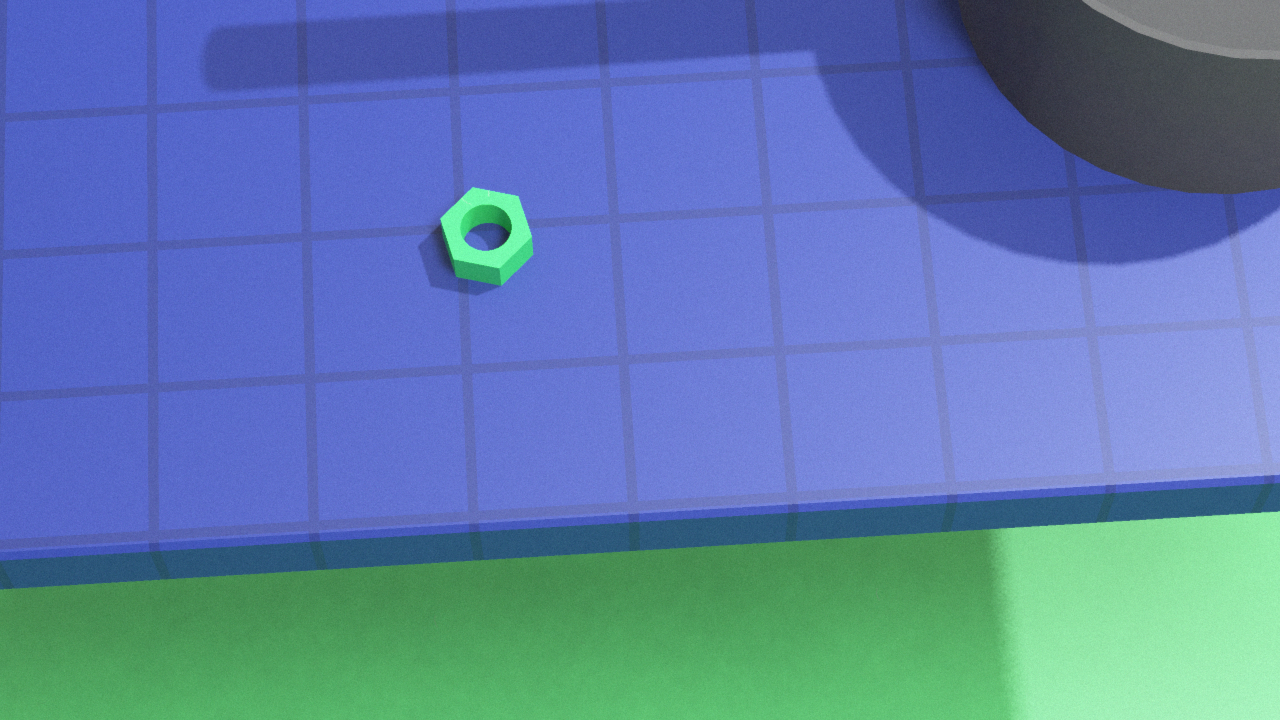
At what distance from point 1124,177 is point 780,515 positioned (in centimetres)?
16.0

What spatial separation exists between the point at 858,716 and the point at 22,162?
770 millimetres

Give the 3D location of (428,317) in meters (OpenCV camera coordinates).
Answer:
(-0.067, -0.013, 1.037)

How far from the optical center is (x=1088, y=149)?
1.049 metres

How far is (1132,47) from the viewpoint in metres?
0.977

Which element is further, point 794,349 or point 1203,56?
point 794,349

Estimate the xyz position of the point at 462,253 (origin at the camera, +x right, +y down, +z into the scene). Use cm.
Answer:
(-5.6, -3.3, 103.1)

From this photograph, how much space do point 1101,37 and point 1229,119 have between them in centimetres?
5.2

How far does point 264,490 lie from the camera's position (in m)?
1.014

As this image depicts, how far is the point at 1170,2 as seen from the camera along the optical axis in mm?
1075

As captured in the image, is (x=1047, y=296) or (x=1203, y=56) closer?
(x=1203, y=56)

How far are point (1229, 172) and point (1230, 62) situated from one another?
7.6 cm

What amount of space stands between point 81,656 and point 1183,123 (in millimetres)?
889

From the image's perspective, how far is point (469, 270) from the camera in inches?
40.76

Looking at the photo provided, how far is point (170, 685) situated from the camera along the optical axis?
1.726m

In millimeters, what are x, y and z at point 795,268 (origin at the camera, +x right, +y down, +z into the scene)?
(49, -29, 1043)

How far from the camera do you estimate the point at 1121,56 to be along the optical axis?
0.986 m

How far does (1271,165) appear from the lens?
103.5 centimetres

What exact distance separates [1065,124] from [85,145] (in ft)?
1.034

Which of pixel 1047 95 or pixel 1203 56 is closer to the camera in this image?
pixel 1203 56

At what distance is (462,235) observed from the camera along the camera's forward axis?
3.424 feet
